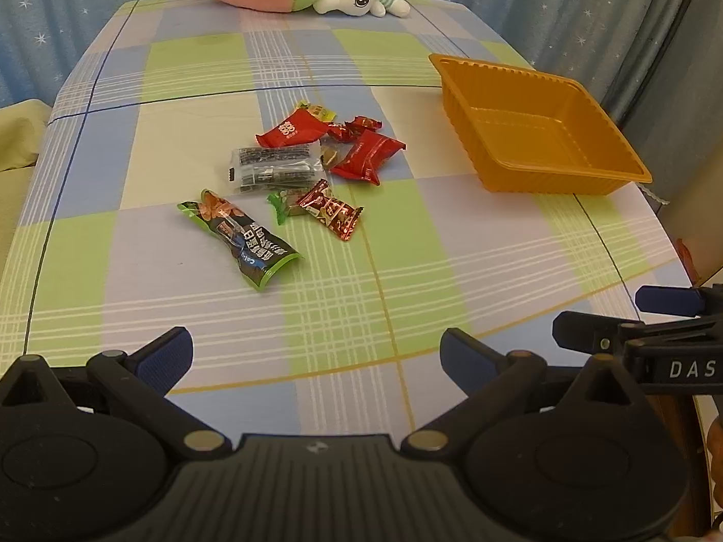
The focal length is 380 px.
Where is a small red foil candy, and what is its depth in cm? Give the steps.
Position in the image: (373, 149)
Endpoints: (352, 179), (384, 135)
Span in the image = √((384 − 352)² + (179 − 135)²) = 54 px
True span ≈ 5.4 cm
Depth = focal length × true span / span in the image = 380 × 5.4 / 54 = 38.0 cm
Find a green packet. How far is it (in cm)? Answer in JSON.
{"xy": [262, 253], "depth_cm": 29.6}
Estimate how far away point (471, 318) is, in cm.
29.8
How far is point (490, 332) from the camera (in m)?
0.291
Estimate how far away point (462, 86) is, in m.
0.457
